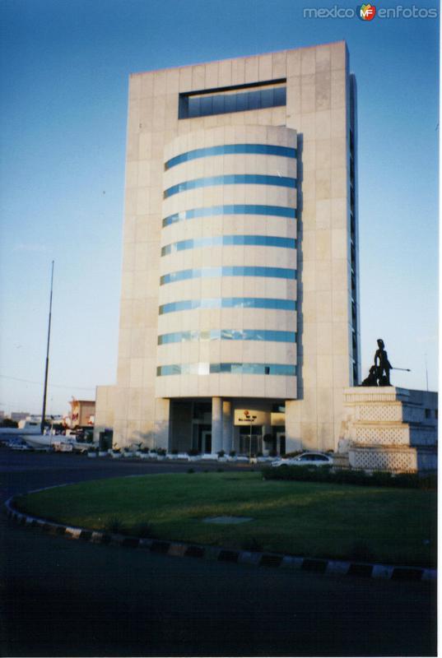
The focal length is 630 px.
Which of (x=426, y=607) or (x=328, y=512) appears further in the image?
(x=328, y=512)

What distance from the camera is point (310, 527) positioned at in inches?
459

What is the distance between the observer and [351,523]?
12125mm

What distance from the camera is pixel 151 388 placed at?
6156cm

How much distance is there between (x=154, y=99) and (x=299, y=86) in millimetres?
15824

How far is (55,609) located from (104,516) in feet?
23.5

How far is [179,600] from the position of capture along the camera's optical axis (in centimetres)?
707

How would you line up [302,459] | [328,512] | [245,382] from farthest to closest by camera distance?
[245,382]
[302,459]
[328,512]

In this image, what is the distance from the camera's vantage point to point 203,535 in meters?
11.0

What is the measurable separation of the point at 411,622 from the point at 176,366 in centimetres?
5227

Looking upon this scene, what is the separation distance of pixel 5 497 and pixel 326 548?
1219 cm

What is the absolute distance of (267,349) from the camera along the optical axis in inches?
2179

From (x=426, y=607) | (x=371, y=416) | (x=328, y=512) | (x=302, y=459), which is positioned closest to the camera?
(x=426, y=607)

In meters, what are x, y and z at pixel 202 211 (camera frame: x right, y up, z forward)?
(-1.75, 10.82, 57.97)

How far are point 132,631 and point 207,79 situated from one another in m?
64.4

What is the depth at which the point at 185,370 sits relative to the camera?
57531 mm

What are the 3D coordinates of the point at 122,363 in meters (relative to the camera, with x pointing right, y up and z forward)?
(-9.93, -3.43, 63.19)

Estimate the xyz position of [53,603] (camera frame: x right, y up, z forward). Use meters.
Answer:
(-1.83, -2.99, 6.84)

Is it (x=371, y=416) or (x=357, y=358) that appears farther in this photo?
(x=357, y=358)

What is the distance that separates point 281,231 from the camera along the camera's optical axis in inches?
2232

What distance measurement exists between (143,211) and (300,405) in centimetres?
2573

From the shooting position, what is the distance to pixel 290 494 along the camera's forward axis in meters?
17.1
